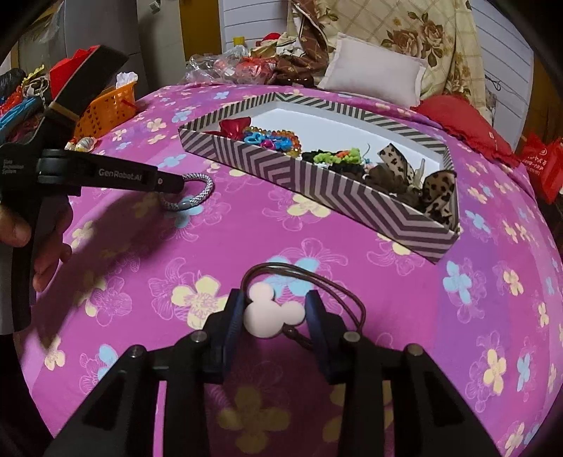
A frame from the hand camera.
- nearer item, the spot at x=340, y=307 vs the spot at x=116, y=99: The spot at x=340, y=307
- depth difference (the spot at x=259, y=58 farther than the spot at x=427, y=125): 344 mm
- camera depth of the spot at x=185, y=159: 251 mm
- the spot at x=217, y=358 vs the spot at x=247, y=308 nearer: The spot at x=217, y=358
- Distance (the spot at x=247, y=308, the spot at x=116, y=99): 691 mm
